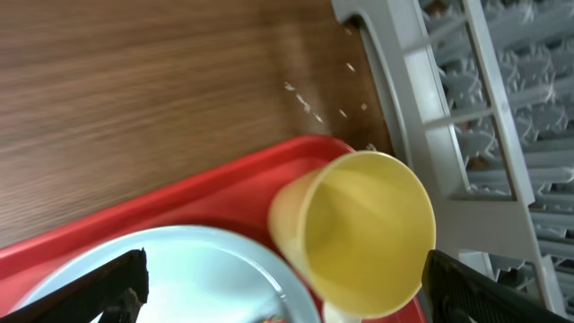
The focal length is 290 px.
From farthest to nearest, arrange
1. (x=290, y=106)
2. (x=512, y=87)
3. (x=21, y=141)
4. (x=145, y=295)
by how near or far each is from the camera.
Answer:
1. (x=512, y=87)
2. (x=290, y=106)
3. (x=21, y=141)
4. (x=145, y=295)

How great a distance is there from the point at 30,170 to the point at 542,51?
45.2 cm

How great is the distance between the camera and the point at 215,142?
0.202 m

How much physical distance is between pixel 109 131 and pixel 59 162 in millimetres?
33

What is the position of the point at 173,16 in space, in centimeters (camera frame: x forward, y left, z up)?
(20.0, 7.9, 10.1)

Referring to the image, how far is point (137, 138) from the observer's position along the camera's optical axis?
186 millimetres

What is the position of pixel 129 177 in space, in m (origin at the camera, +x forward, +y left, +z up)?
(0.183, 0.099, -0.009)

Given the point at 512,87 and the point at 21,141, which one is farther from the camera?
the point at 512,87

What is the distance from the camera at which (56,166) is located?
0.558 ft

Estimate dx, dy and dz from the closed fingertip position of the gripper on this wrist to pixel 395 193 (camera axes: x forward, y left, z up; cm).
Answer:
(6.6, -6.1, 1.7)

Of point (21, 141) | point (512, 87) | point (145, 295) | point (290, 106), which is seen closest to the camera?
point (145, 295)

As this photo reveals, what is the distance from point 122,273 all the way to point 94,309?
0.46 inches

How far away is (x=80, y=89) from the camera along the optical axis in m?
0.178

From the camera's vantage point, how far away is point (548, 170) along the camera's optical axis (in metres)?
0.263

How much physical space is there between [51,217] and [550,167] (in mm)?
389

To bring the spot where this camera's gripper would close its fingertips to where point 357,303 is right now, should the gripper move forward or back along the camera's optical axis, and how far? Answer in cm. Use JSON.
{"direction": "forward", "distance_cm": 4.3}

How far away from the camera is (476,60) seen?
0.509 feet

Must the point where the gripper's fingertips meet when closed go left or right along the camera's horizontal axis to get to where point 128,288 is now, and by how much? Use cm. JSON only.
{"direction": "left", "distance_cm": 4.5}

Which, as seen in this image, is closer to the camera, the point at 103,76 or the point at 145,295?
the point at 145,295

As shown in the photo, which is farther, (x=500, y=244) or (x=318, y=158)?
(x=318, y=158)

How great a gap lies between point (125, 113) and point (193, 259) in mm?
103

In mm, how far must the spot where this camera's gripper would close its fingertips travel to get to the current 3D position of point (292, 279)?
103

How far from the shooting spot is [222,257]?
0.187 meters

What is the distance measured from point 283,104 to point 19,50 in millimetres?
165

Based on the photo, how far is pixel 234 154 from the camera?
0.675 ft

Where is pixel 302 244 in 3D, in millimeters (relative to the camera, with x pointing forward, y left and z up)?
(125, -7, -35)

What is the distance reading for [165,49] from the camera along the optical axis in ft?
0.645
